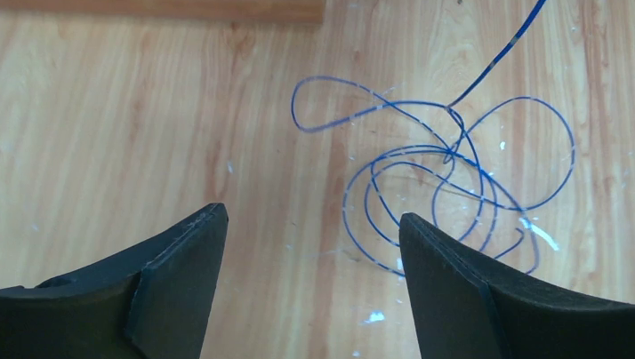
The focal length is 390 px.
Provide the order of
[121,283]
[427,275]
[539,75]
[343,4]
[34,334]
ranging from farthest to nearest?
1. [343,4]
2. [539,75]
3. [427,275]
4. [121,283]
5. [34,334]

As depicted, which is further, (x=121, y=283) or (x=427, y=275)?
(x=427, y=275)

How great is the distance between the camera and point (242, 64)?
1.094 feet

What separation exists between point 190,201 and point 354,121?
0.482 feet

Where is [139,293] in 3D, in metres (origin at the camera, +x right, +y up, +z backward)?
(-0.036, -0.023, -0.078)

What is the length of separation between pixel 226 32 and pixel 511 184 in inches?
10.77

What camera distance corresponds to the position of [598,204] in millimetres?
291

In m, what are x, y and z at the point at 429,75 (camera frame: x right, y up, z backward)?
(0.094, 0.088, -0.323)

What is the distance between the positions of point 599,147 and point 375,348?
0.234 metres

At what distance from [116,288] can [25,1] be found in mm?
398

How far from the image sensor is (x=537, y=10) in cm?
32.9

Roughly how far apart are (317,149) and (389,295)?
124 mm

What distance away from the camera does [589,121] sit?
12.08 inches

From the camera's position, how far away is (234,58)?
13.19 inches

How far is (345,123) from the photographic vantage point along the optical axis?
0.316 m

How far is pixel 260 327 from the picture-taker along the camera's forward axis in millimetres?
280

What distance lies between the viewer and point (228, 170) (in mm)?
310

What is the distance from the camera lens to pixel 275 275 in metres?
0.288

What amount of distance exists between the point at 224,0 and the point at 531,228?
11.99 inches

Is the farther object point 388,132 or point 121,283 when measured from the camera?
point 388,132

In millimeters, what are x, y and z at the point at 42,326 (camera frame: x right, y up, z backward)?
(-37, -20, -51)

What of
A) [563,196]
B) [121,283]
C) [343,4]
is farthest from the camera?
[343,4]

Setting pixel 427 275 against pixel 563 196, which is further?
pixel 563 196
